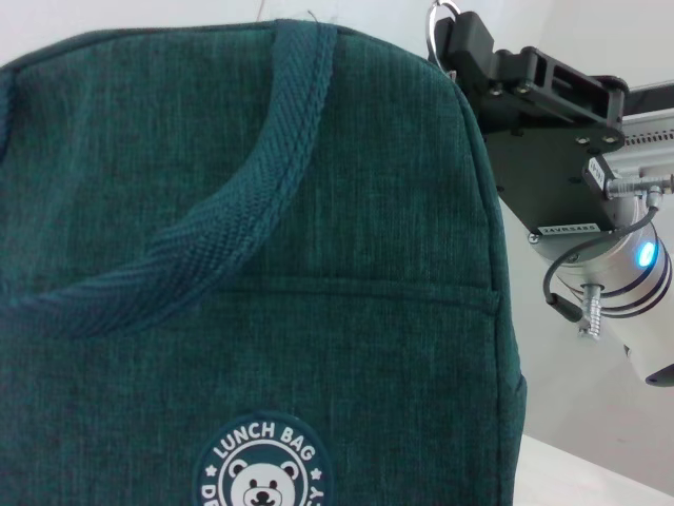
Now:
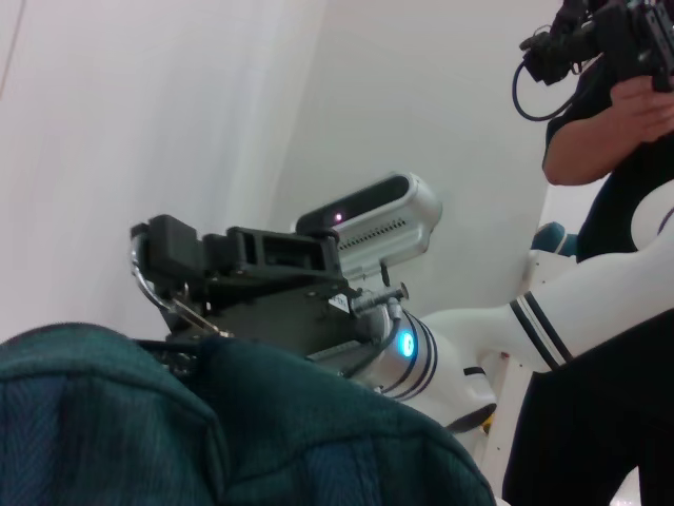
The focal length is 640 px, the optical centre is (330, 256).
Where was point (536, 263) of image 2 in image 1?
out of view
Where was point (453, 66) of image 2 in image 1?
out of view
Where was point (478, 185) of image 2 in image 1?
out of view
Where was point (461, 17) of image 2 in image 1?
out of view
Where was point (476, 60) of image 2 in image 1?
out of view
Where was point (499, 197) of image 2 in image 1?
out of view
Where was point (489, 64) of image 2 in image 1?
out of view
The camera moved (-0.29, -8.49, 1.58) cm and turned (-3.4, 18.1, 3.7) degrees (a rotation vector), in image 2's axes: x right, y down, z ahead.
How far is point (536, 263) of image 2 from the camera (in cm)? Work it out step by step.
Same point in image 1: out of view, so can't triangulate
Depth by eye: about 141.3 cm
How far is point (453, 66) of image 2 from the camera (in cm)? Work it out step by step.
Same point in image 1: out of view, so can't triangulate
Depth by eye: about 141.0 cm
